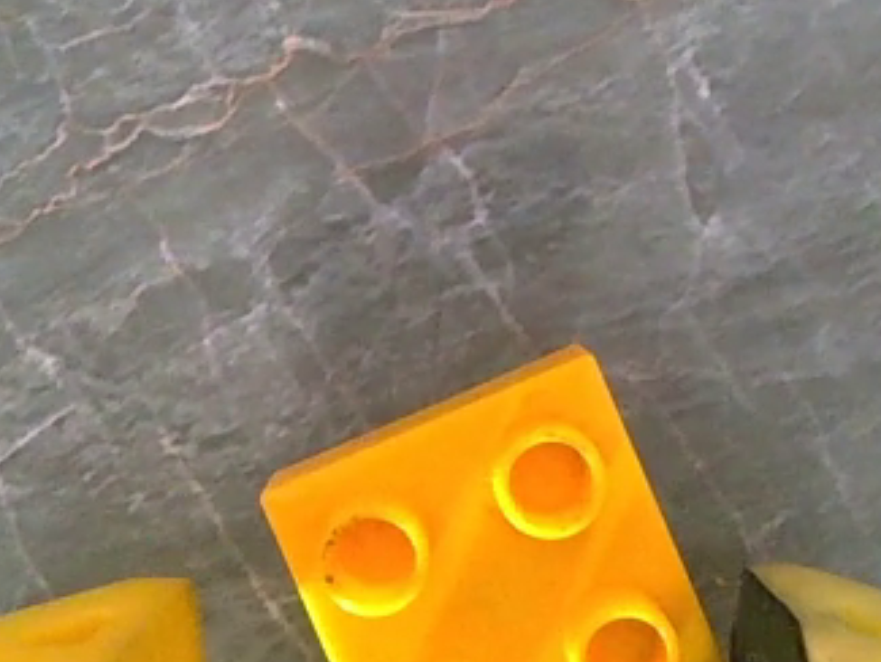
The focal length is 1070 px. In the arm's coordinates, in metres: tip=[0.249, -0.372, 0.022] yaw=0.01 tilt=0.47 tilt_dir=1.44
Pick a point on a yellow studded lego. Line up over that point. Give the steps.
Yellow studded lego: pixel (519, 625)
Going straight down, the gripper lands at: (450, 628)
Offset right in the image ~ 0.006 m
Offset up in the image ~ 0.001 m
Image right, in the arm's axes = (cos(yaw), sin(yaw)) = (cos(0.01), sin(0.01)) = (1.000, 0.010)
Image up, in the arm's axes = (-sin(yaw), cos(yaw)) = (-0.010, 1.000)
Move = offset right * image right + offset up * image up = 0.006 * (1.000, 0.010) + 0.001 * (-0.010, 1.000) = (0.006, 0.001) m
New position = tip + move = (0.249, -0.372) + (0.006, 0.001) = (0.255, -0.371) m
Distance to move = sqrt(0.006**2 + 0.001**2) = 0.006 m
Lined up to begin with (within 0.02 m)? 0.006 < 0.02, so yes
